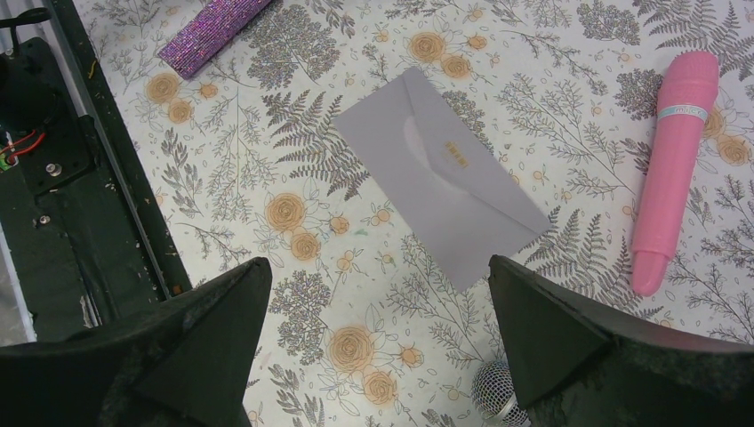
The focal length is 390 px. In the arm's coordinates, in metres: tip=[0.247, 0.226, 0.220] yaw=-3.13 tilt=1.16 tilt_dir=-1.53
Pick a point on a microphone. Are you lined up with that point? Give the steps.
Microphone: at (686, 95)
Spot straight below the gripper: (398, 303)
Error right in the picture ~ 0.266 m
Error up in the picture ~ 0.179 m
Picture right, in the arm's axes = (cos(yaw), sin(yaw)) = (cos(-3.13), sin(-3.13)) = (-1.000, -0.012)
Picture up, in the arm's axes = (-sin(yaw), cos(yaw)) = (0.012, -1.000)
Move = error right * picture right + error up * picture up = 0.266 * (-1.000, -0.012) + 0.179 * (0.012, -1.000) = (-0.264, -0.182) m
Target = tip + move = (0.247, 0.226) + (-0.264, -0.182) = (-0.017, 0.044) m
Length of the move = sqrt((-0.264)**2 + (-0.182)**2) = 0.321 m
Lined up (within 0.02 m)? 0.321 >= 0.02, so no
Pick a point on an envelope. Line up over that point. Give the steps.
Envelope: at (472, 215)
Spot straight below the gripper: (398, 303)
Error right in the picture ~ 0.072 m
Error up in the picture ~ 0.081 m
Picture right, in the arm's axes = (cos(yaw), sin(yaw)) = (cos(-3.13), sin(-3.13)) = (-1.000, -0.012)
Picture up, in the arm's axes = (-sin(yaw), cos(yaw)) = (0.012, -1.000)
Move = error right * picture right + error up * picture up = 0.072 * (-1.000, -0.012) + 0.081 * (0.012, -1.000) = (-0.071, -0.082) m
Target = tip + move = (0.247, 0.226) + (-0.071, -0.082) = (0.176, 0.144) m
Length of the move = sqrt((-0.071)**2 + (-0.082)**2) = 0.108 m
Lined up already (within 0.02 m)? 0.108 >= 0.02, so no
